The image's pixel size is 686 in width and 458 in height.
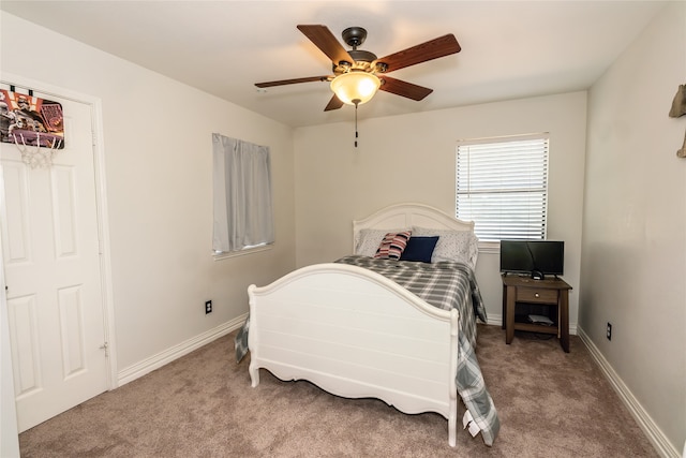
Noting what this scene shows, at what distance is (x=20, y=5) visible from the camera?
1.81 meters

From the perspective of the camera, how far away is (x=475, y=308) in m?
3.12

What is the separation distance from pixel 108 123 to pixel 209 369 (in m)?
2.05

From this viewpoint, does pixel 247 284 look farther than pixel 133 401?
Yes

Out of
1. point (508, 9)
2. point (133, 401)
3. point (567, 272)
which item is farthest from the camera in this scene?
point (567, 272)

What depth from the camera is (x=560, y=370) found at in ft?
8.57

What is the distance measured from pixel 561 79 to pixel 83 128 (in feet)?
12.7

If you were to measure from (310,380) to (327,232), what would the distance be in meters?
2.48

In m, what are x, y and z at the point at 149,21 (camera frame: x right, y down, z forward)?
(-1.18, -1.26, 1.98)

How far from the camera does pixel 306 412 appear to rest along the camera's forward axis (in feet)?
6.93

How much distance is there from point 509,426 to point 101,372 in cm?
280

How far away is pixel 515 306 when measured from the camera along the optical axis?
3285 millimetres

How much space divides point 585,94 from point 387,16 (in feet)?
8.26

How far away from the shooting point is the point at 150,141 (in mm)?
2680

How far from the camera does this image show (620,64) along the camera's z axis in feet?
8.02

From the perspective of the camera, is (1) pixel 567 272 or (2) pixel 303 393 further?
(1) pixel 567 272

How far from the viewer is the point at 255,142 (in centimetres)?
385

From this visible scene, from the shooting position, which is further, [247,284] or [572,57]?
[247,284]

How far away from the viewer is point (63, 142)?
213cm

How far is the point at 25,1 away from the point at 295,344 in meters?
2.52

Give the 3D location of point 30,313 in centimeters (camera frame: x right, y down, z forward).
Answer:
(-193, 52, 202)

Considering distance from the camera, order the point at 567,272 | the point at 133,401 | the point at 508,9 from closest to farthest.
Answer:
the point at 508,9, the point at 133,401, the point at 567,272

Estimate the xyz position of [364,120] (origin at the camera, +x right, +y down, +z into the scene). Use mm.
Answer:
(279, -1375, 4141)
